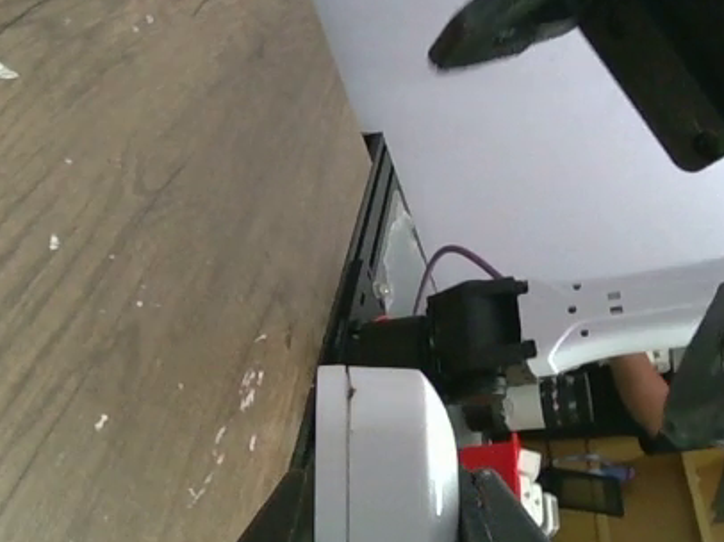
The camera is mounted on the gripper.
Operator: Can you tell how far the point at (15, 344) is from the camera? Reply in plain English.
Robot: The range from the camera to the point at (15, 344) is 0.263 m.
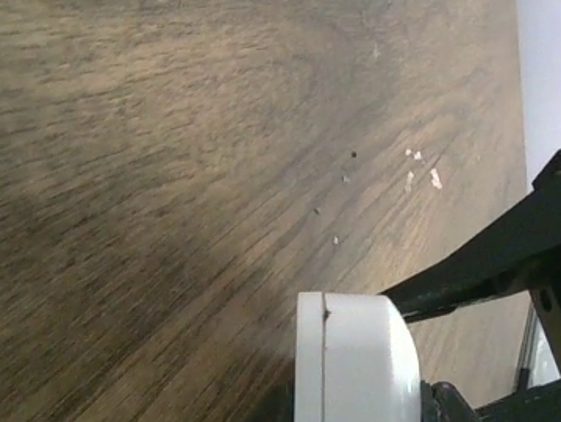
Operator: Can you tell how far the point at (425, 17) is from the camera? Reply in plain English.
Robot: The range from the camera to the point at (425, 17) is 0.315 m.
